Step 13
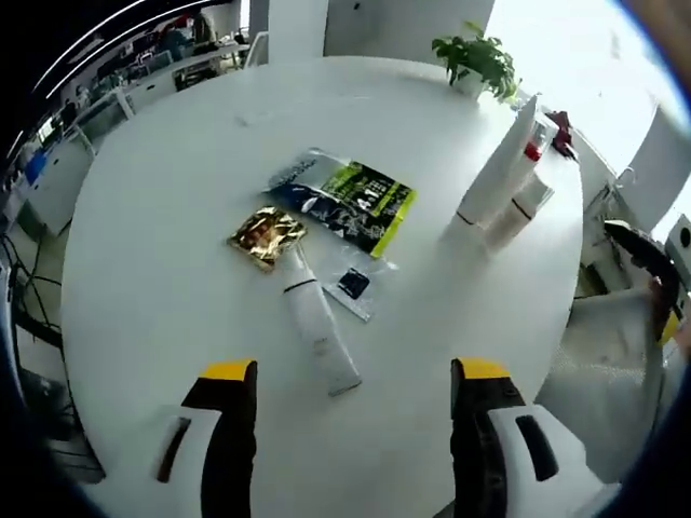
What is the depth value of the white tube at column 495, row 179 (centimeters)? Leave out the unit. 16.4
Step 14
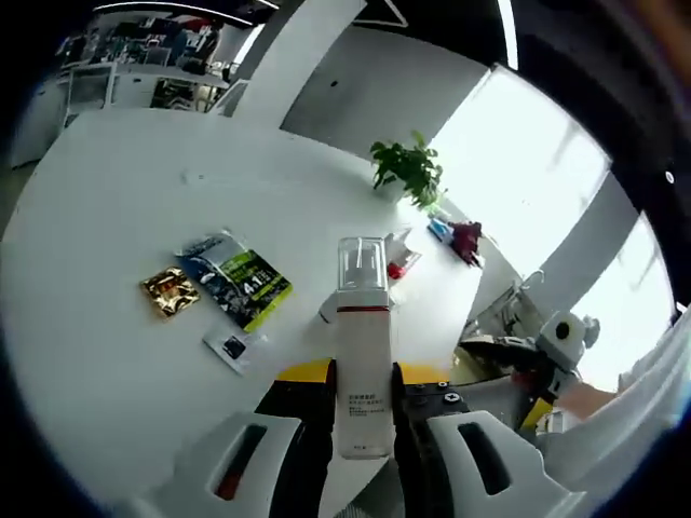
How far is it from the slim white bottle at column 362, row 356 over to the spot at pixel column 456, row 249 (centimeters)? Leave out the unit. 121.1
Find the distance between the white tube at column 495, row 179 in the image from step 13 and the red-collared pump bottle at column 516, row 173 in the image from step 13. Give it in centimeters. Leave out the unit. 2.6
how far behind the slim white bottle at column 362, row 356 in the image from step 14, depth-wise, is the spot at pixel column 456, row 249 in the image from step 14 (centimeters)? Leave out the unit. 106.0
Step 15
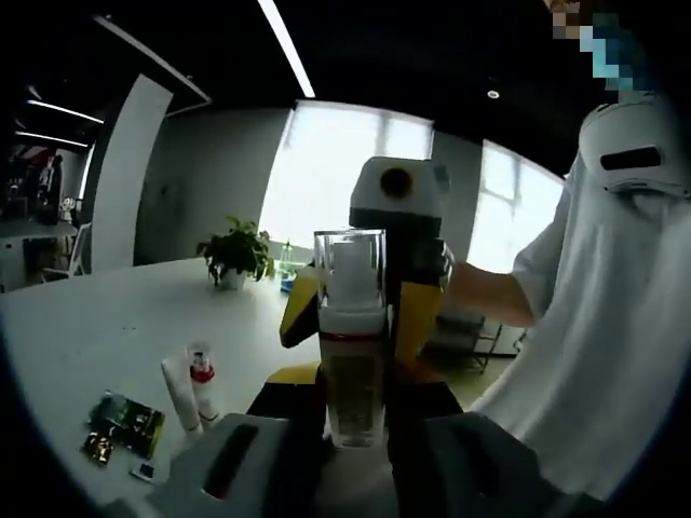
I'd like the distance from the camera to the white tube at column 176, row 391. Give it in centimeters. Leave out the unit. 20.5
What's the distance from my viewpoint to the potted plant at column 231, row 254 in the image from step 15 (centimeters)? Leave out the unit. 94.9
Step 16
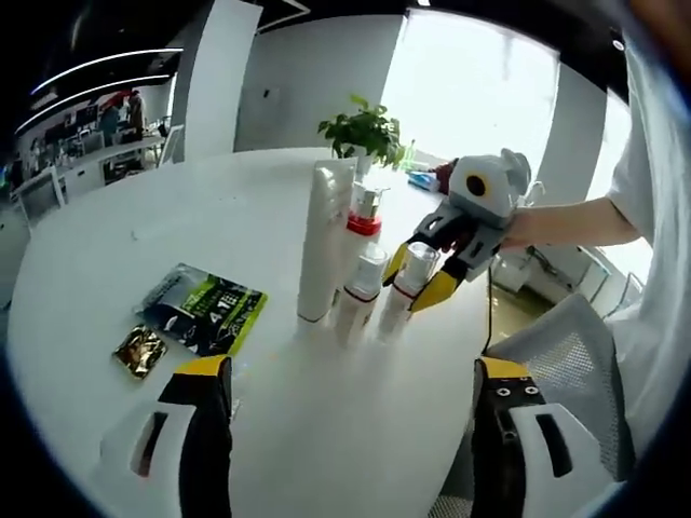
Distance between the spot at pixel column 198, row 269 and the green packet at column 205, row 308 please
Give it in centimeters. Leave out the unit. 8.4
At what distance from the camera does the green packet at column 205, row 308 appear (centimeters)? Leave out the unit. 23.3
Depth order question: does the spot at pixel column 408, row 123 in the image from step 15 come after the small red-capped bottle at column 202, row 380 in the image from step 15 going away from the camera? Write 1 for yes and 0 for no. 1
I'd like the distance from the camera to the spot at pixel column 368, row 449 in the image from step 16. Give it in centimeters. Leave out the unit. 15.0
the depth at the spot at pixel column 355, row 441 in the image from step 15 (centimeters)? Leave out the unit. 9.5
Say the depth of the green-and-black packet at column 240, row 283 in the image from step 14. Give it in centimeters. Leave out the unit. 28.9
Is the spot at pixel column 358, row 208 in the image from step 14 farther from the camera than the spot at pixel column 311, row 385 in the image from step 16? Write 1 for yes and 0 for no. 1
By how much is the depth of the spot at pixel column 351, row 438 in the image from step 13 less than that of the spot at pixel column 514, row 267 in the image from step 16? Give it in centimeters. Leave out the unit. 160.1
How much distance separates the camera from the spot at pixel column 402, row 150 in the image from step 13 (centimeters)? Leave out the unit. 32.8
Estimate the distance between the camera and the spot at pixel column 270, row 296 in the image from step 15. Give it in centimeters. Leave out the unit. 108.3
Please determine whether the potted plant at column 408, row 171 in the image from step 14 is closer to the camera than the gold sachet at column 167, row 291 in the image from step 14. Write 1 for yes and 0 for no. 0
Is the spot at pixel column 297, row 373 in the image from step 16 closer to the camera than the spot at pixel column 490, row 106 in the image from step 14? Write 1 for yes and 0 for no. 1
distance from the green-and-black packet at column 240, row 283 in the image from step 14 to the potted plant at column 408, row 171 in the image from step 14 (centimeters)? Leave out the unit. 86.7
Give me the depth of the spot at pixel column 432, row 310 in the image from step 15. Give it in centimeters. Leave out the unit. 10.2
